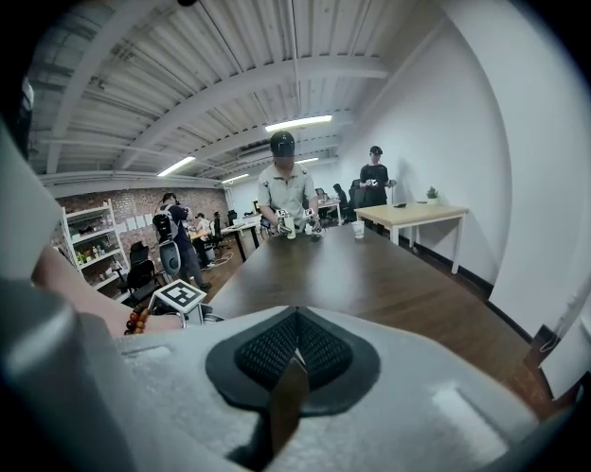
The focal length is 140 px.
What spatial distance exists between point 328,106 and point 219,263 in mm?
4397

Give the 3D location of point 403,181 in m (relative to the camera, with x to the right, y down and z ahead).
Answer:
(1.720, -0.884, 1.864)

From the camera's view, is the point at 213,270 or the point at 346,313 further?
the point at 213,270

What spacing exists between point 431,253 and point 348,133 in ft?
12.200

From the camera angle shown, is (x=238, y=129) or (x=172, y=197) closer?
(x=172, y=197)

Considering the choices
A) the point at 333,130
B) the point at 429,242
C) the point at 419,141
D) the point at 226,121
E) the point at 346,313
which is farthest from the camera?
the point at 333,130

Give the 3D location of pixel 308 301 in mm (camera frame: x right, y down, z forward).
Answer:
(36, 190, 391)

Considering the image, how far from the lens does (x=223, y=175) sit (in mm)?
4866

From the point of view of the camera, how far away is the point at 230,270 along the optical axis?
2.668m

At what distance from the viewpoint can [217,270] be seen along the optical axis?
9.143 feet

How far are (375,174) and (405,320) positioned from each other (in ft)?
7.558

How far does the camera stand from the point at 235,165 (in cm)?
450.6

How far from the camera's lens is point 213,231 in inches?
143.31

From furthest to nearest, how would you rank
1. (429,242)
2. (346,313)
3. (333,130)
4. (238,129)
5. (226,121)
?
(333,130)
(238,129)
(226,121)
(429,242)
(346,313)

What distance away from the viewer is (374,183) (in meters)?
1.843

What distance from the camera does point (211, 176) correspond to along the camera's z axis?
4718mm

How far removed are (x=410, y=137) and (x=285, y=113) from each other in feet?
8.504

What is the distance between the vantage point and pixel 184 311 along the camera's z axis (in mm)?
178

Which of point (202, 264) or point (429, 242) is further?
point (202, 264)

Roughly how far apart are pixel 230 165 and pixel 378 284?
5.410m

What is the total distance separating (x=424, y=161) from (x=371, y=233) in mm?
1600

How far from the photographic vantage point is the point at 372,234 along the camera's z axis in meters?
0.806

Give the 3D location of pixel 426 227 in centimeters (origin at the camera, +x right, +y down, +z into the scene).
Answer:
(186.4, -12.7, 159.8)
